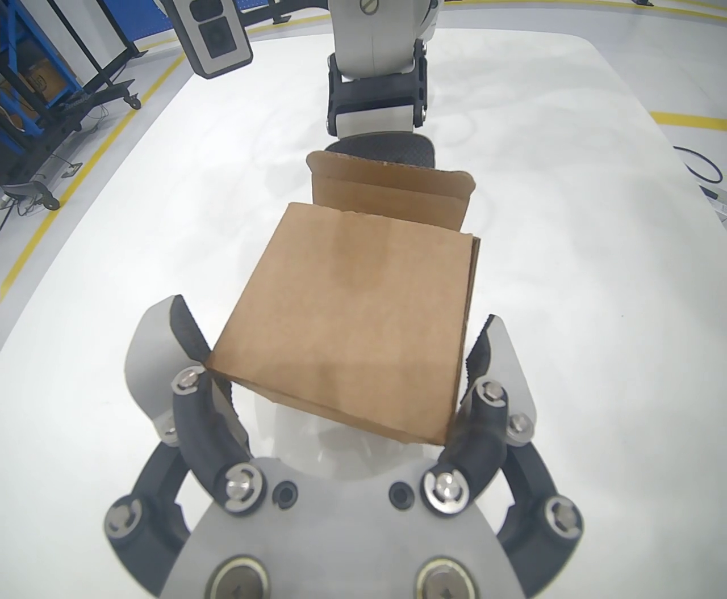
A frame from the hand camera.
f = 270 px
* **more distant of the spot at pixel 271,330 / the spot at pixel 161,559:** The spot at pixel 271,330.
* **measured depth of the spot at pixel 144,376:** 0.086 m.
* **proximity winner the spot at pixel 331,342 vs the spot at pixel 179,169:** The spot at pixel 331,342.
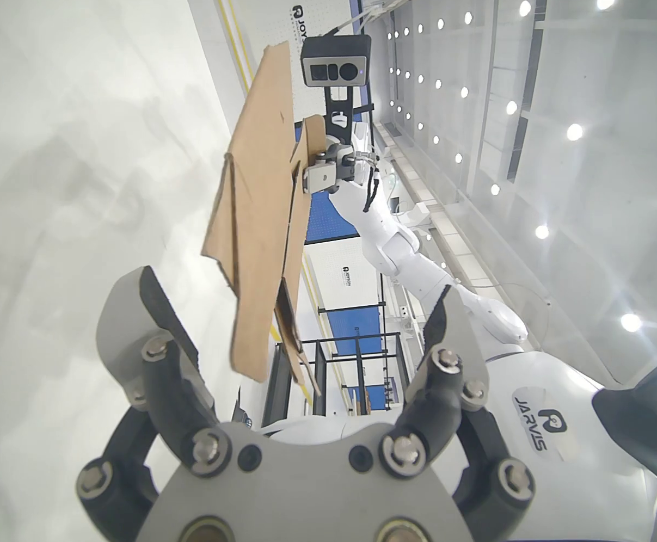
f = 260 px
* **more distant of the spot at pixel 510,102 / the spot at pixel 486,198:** The spot at pixel 486,198.
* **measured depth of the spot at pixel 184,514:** 0.044 m.
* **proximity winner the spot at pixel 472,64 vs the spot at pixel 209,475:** The spot at pixel 209,475.
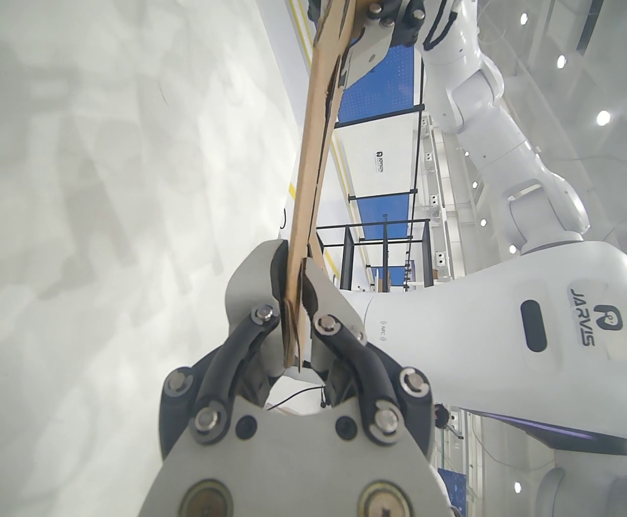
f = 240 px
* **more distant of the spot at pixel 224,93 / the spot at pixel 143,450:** The spot at pixel 224,93.
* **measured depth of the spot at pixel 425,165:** 4.919 m.
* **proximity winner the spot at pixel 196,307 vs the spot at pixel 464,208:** The spot at pixel 196,307.
